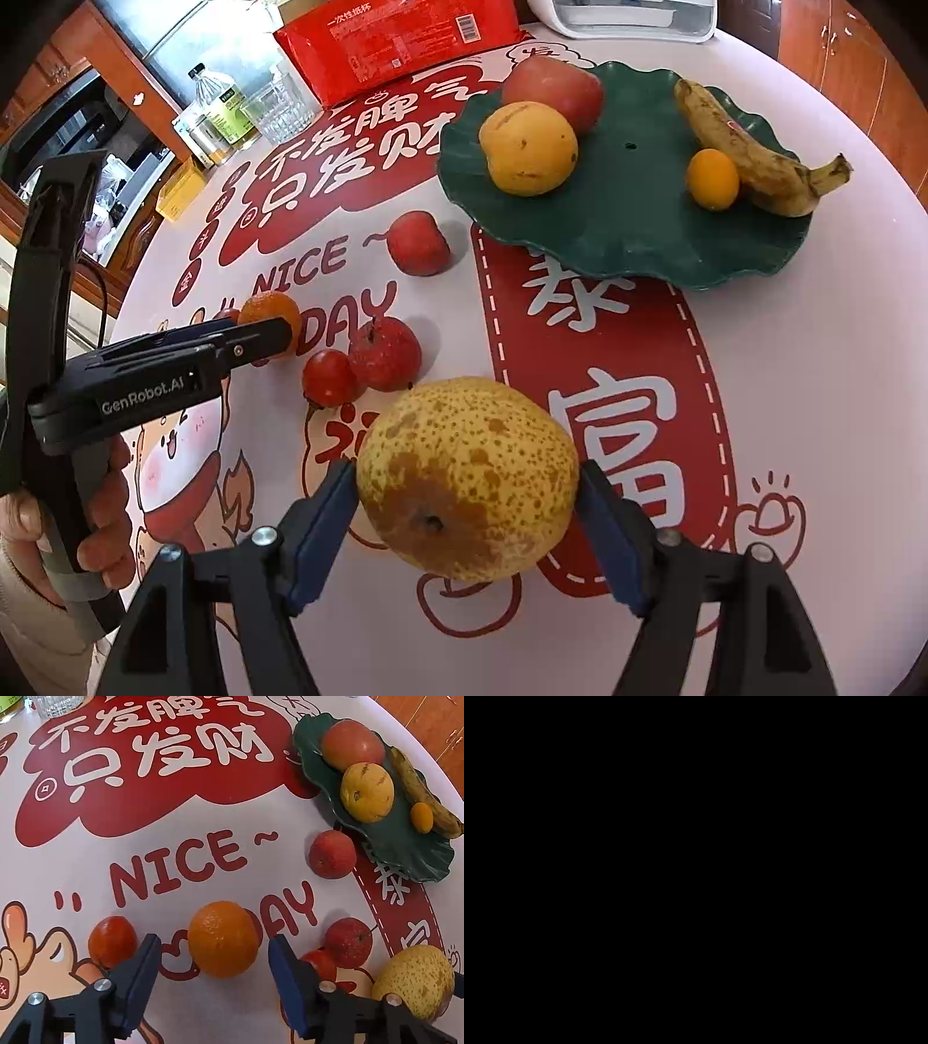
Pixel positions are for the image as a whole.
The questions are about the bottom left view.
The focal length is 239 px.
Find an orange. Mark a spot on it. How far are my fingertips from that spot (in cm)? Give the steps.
Where the fingertips would meet: pixel (211, 941), depth: about 13.1 cm
Orange: pixel (224, 938), depth: about 10.8 cm
Ahead = object depth - fingertip depth = 10.8 - 13.1 = -2.3 cm
Right of the fingertips: about 0.6 cm
Down from the fingertips: about -0.8 cm
Straight-line distance = sqrt(ahead^2 + right^2 + down^2) = sqrt((-2.3)^2 + 0.6^2 + (-0.8)^2) = 2.5 cm
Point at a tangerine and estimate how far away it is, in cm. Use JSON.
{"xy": [112, 942], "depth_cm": 11.3}
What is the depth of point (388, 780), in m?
0.14
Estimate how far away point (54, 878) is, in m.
0.14
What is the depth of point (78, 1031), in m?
0.05
